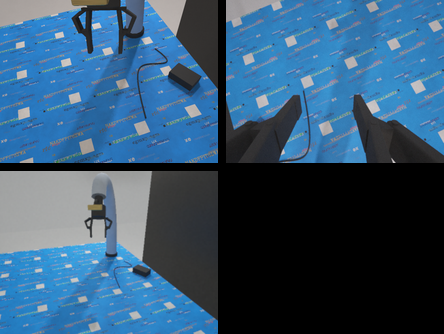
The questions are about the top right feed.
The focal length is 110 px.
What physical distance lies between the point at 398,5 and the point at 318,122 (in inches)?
21.84

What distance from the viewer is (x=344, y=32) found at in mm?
420

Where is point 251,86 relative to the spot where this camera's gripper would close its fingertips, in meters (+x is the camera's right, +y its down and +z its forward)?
(-0.303, -0.009, 0.275)

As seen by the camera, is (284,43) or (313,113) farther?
(284,43)

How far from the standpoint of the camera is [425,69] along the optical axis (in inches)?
15.21

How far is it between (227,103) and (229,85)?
6.7cm

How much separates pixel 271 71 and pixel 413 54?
0.537 m

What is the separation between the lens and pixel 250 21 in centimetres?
44.2

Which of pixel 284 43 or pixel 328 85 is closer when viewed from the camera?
pixel 328 85

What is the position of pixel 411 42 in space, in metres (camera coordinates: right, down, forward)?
(0.288, -0.149, 0.404)

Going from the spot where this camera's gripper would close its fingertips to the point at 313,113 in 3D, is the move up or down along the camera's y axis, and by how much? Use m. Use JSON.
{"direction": "down", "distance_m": 0.087}

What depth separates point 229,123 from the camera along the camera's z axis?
678 millimetres

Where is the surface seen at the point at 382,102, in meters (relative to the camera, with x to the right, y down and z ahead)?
(0.168, 0.074, 0.375)

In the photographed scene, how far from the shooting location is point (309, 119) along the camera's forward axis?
37.5 centimetres

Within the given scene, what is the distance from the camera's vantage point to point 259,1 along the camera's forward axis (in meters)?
1.571

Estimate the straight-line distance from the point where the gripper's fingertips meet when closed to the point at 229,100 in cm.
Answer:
47.0

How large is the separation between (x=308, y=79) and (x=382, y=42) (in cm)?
31.6

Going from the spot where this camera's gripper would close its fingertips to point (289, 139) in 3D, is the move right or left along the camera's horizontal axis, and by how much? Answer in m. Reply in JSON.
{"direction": "left", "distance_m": 0.146}

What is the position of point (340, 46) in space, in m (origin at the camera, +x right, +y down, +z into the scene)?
(0.020, -0.133, 0.411)

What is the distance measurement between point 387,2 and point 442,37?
250 mm

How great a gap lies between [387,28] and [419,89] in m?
0.257

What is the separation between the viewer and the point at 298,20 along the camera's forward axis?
17.12 inches

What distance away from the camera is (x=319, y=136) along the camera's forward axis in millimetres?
365

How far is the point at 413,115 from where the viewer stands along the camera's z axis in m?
0.365
